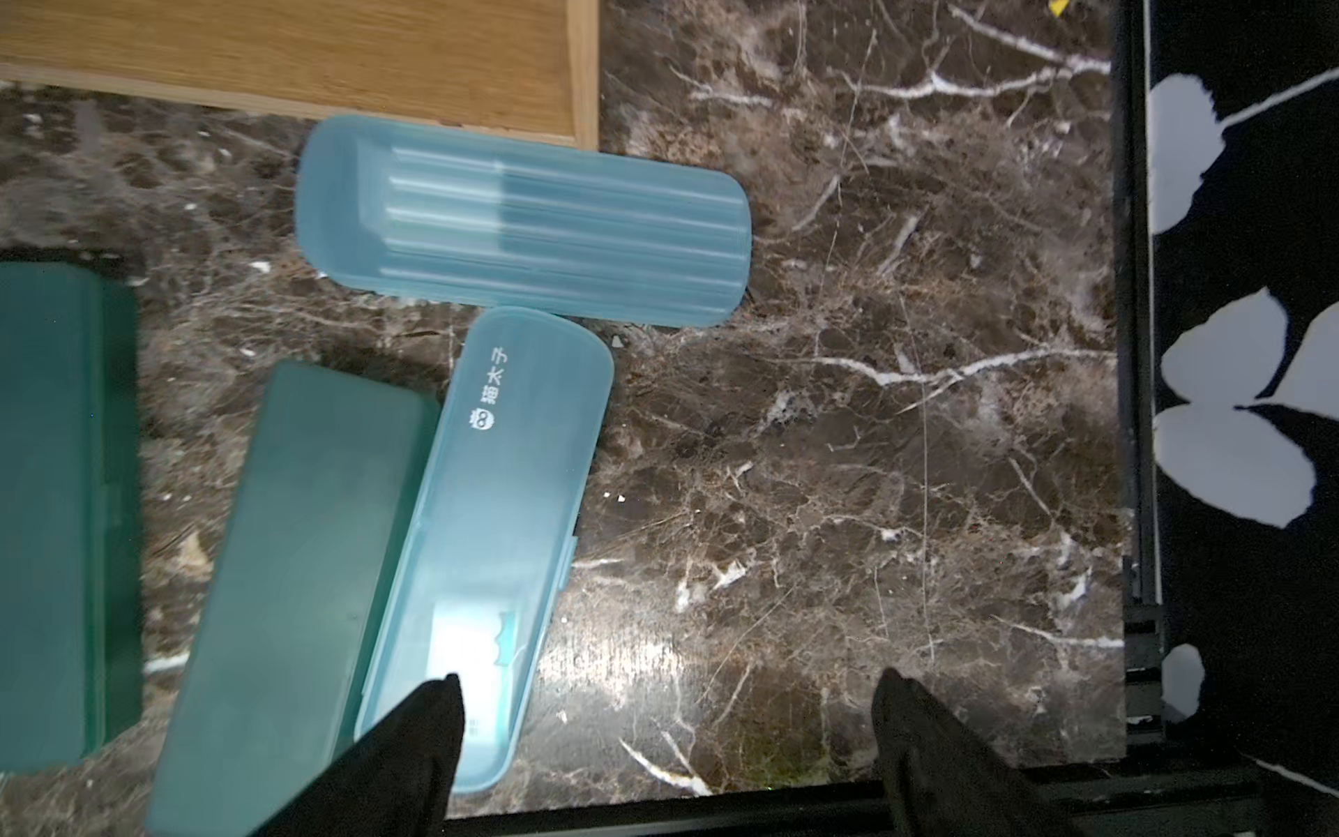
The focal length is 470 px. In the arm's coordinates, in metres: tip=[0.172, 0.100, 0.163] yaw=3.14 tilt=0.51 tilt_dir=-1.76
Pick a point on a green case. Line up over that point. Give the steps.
Green case: at (323, 507)
Going straight down, the gripper lands at: (635, 540)
Gap right in the picture ≈ -0.141 m
Gap up in the picture ≈ 0.021 m
Picture right, in the arm's axes = (cos(yaw), sin(yaw)) = (cos(3.14), sin(3.14)) = (-1.000, 0.002)
Picture up, in the arm's axes = (-sin(yaw), cos(yaw)) = (-0.002, -1.000)
Move = gap right × picture right + gap up × picture up = -0.141 × (-1.000, 0.002) + 0.021 × (-0.002, -1.000) = (0.141, -0.021) m
Goal = tip + move = (0.172, 0.100) + (0.141, -0.021) = (0.313, 0.079) m
Distance to move = √(0.141² + (-0.021)²) = 0.143 m
Already lined up (within 0.02 m)? 0.143 ≥ 0.02, so no
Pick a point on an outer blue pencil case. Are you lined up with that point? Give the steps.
Outer blue pencil case: at (434, 213)
Going straight down, the gripper lands at: (635, 540)
Gap right in the picture ≈ -0.098 m
Gap up in the picture ≈ 0.150 m
Picture right, in the arm's axes = (cos(yaw), sin(yaw)) = (cos(3.14), sin(3.14)) = (-1.000, 0.002)
Picture up, in the arm's axes = (-sin(yaw), cos(yaw)) = (-0.002, -1.000)
Move = gap right × picture right + gap up × picture up = -0.098 × (-1.000, 0.002) + 0.150 × (-0.002, -1.000) = (0.098, -0.150) m
Goal = tip + move = (0.172, 0.100) + (0.098, -0.150) = (0.270, -0.050) m
Distance to move = √(0.098² + (-0.150)²) = 0.179 m
Lined up (within 0.02 m)? 0.179 ≥ 0.02, so no
